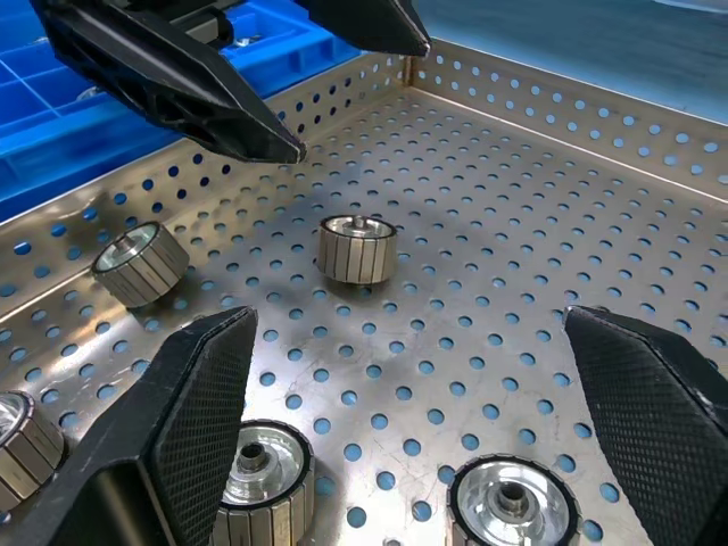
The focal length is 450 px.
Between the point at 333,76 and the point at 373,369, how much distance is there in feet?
0.66

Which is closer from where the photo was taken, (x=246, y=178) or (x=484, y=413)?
(x=484, y=413)

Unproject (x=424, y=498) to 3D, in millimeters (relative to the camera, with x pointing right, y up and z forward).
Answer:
(23, -76, 149)

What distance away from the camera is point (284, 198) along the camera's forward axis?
0.26 m

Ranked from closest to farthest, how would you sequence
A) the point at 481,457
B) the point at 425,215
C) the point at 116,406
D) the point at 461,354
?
the point at 116,406 < the point at 481,457 < the point at 461,354 < the point at 425,215

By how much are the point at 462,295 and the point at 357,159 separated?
122 millimetres

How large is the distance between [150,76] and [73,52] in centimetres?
3.0

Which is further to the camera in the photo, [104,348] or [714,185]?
[714,185]

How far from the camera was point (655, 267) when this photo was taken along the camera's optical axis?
0.717 ft

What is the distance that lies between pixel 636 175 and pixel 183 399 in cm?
29.9

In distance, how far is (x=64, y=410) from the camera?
169 millimetres

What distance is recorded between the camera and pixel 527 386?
6.94 inches

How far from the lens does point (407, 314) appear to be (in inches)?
7.94

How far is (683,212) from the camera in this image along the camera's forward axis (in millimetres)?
248

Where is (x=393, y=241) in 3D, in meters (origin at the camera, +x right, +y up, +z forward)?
(0.016, 0.014, 0.199)

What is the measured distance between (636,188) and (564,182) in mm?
42

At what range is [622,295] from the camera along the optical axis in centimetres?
20.7

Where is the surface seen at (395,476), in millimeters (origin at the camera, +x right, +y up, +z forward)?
(13, -70, 154)

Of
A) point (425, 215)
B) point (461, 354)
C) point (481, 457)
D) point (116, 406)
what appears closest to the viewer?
point (116, 406)

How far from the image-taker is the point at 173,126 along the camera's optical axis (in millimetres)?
124

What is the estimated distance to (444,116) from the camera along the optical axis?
1.060 feet

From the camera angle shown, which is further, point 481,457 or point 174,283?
point 174,283

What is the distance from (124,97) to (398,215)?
0.15m
